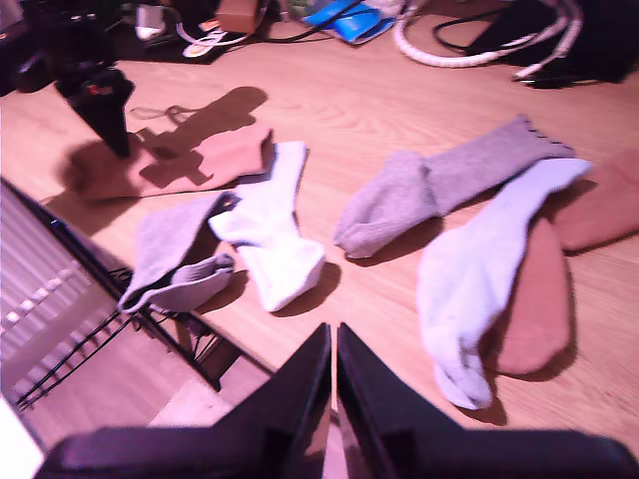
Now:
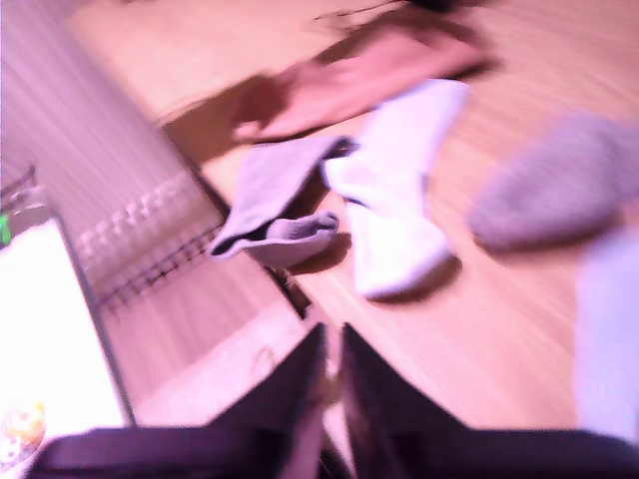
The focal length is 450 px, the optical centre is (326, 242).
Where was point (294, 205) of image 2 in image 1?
[191, 254]
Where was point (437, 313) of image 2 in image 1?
[324, 316]
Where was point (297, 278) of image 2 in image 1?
[205, 316]
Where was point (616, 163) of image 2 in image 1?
[432, 183]
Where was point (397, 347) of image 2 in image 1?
hidden
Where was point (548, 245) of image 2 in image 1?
[397, 249]
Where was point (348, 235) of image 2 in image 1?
[244, 271]
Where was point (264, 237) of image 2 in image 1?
[169, 283]
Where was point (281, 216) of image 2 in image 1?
[182, 264]
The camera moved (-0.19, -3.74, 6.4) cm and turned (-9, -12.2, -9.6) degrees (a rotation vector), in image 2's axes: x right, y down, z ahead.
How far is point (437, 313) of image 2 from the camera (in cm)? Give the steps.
Match in image 1: (324, 316)
Lens distortion: small
With the camera's turn undone = (324, 316) rotated by (9, 12.2, 9.6) degrees = (414, 252)
Disparity in y = 252 - 313 = -61 px
Pixels from centre = 252 - 242 = 10 px
Depth = (focal length × move down - pixels from centre × move ahead) / disparity = (450 × (-3.74) - 10 × 6.4) / (-61) = (-1683 - 64) / (-61) = -1747 / (-61) = 28.6 cm
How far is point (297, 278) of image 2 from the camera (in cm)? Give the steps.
Match in image 1: (205, 316)
Lens distortion: small
With the camera's turn undone = (205, 316) rotated by (9, 12.2, 9.6) degrees = (300, 231)
Disparity in y = 231 - 278 = -47 px
Pixels from centre = 231 - 242 = -11 px
Depth = (focal length × move down - pixels from centre × move ahead) / disparity = (450 × (-3.74) - (-11) × 6.4) / (-47) = (-1683 - (-70.4)) / (-47) = -1612.6 / (-47) = 34.3 cm
